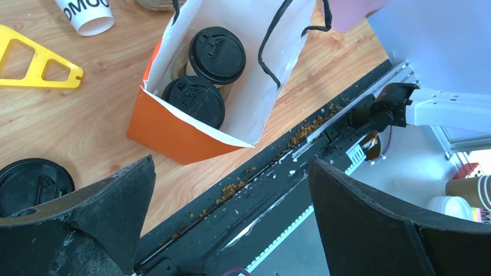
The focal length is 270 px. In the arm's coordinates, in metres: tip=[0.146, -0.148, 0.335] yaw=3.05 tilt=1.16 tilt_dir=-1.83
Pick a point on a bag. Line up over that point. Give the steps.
Bag: pixel (243, 5)
Going straight down, the gripper lands at: (159, 183)
Gap right in the image ≈ 0.075 m
Gap up in the image ≈ 0.240 m
Image right, in the arm's axes = (cos(yaw), sin(yaw)) = (cos(3.05), sin(3.05)) = (-0.996, 0.091)
Image up, in the arm's axes = (-sin(yaw), cos(yaw)) = (-0.091, -0.996)
Move = gap right · image right + gap up · image up = 0.075 · (-0.996, 0.091) + 0.240 · (-0.091, -0.996) = (-0.097, -0.232) m
Target = tip + move = (0.146, -0.148) + (-0.097, -0.232) = (0.049, -0.380) m
Distance to move = √((-0.097)² + (-0.232)²) = 0.251 m
Lined up already (within 0.02 m)? 0.251 ≥ 0.02, so no
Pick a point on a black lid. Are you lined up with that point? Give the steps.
Black lid: pixel (217, 53)
Going straight down, the gripper lands at: (159, 183)
Gap right in the image ≈ 0.053 m
Gap up in the image ≈ 0.186 m
Image right, in the arm's axes = (cos(yaw), sin(yaw)) = (cos(3.05), sin(3.05)) = (-0.996, 0.091)
Image up, in the arm's axes = (-sin(yaw), cos(yaw)) = (-0.091, -0.996)
Move = gap right · image right + gap up · image up = 0.053 · (-0.996, 0.091) + 0.186 · (-0.091, -0.996) = (-0.070, -0.180) m
Target = tip + move = (0.146, -0.148) + (-0.070, -0.180) = (0.076, -0.328) m
Distance to move = √((-0.070)² + (-0.180)²) = 0.193 m
Lined up (within 0.02 m)? 0.193 ≥ 0.02, so no
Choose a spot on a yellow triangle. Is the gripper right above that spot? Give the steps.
Yellow triangle: pixel (8, 37)
Going straight down, the gripper lands at: (159, 183)
Gap right in the image ≈ -0.236 m
Gap up in the image ≈ 0.204 m
Image right, in the arm's axes = (cos(yaw), sin(yaw)) = (cos(3.05), sin(3.05)) = (-0.996, 0.091)
Image up, in the arm's axes = (-sin(yaw), cos(yaw)) = (-0.091, -0.996)
Move = gap right · image right + gap up · image up = -0.236 · (-0.996, 0.091) + 0.204 · (-0.091, -0.996) = (0.216, -0.225) m
Target = tip + move = (0.146, -0.148) + (0.216, -0.225) = (0.362, -0.373) m
Distance to move = √(0.216² + (-0.225)²) = 0.312 m
Lined up (within 0.02 m)? 0.312 ≥ 0.02, so no
